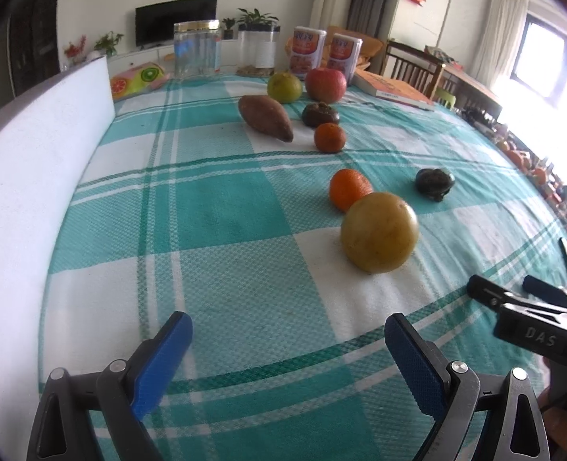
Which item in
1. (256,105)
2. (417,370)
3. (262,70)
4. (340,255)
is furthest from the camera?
(262,70)

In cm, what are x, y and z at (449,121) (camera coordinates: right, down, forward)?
(42.6, -29.1, 48.1)

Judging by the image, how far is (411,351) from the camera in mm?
78

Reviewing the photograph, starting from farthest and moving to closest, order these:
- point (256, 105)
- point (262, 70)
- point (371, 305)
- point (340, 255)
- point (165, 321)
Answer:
point (262, 70), point (256, 105), point (340, 255), point (371, 305), point (165, 321)

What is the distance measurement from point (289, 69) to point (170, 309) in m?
0.508

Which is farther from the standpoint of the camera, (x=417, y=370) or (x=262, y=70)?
(x=262, y=70)

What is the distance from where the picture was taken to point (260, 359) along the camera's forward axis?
10.6 centimetres

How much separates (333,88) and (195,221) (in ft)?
0.982

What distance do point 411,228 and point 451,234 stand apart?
101 mm

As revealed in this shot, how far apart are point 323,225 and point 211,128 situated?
0.565 feet

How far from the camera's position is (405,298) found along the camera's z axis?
137 millimetres

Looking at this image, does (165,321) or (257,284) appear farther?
(257,284)

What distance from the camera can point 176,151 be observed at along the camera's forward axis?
0.212 meters

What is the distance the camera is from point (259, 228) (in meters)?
0.160

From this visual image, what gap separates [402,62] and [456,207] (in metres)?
2.296

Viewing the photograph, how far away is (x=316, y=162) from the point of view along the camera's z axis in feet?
0.726

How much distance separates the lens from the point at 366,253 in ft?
0.428

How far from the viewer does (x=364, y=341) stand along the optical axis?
11.6 centimetres

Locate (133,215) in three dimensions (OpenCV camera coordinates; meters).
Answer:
(-0.108, -0.012, 0.153)

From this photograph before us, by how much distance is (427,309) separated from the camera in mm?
132

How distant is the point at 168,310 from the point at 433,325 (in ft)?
0.517

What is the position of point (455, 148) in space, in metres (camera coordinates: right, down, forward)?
(0.307, -0.153, 0.343)

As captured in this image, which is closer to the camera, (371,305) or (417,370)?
(417,370)
